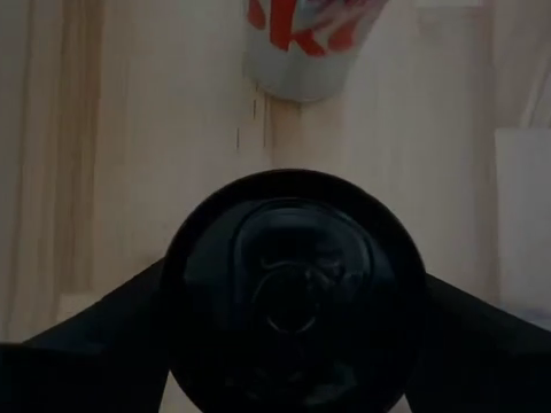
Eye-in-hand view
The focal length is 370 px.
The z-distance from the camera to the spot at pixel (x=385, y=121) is 9.3in.
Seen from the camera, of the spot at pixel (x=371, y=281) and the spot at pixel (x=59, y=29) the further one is the spot at pixel (x=59, y=29).
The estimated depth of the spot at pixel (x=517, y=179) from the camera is 9.3in.
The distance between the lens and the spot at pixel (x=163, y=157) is 9.1in.
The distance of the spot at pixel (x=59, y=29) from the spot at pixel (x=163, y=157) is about 4.4in.
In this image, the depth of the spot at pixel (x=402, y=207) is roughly 9.2in.
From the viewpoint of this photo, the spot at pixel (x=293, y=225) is 3.0in away.
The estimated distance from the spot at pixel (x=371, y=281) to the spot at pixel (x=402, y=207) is 6.7in.
